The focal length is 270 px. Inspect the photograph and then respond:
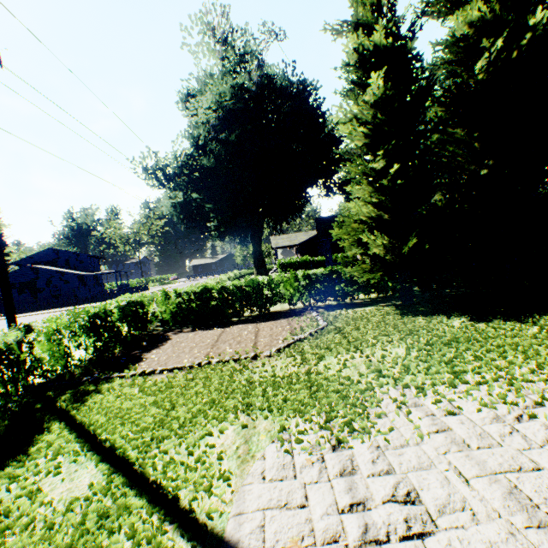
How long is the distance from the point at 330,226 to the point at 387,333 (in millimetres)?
16162

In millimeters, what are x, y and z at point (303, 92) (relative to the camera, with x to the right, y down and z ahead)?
(3130, -19188, 29031)

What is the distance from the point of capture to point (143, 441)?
429 centimetres

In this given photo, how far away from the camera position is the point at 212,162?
25.3 meters

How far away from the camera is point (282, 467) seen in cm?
342

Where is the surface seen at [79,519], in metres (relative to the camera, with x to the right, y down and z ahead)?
(-2.13, 2.68, 3.00)

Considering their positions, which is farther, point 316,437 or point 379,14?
point 379,14

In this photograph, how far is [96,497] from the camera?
326cm

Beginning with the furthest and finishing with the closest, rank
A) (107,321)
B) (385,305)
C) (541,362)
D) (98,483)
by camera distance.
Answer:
(385,305) > (107,321) > (541,362) > (98,483)

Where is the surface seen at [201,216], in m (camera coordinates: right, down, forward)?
(-7.79, -6.22, 29.50)

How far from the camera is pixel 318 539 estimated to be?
2492 mm

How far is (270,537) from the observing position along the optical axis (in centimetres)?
258

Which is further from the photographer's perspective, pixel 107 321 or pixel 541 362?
pixel 107 321

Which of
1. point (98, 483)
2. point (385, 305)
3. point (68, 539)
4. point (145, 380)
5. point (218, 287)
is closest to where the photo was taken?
point (68, 539)

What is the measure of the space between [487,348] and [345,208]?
7949mm

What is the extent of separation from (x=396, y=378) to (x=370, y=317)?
4.68 meters

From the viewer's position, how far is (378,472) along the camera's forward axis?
3.14m

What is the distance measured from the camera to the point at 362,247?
37.6 feet

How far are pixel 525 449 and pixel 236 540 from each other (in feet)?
10.9

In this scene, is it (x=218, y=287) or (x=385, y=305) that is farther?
(x=218, y=287)

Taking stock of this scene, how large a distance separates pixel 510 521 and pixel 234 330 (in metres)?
9.15

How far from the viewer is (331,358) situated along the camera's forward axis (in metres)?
6.66

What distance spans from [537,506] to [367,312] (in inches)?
330
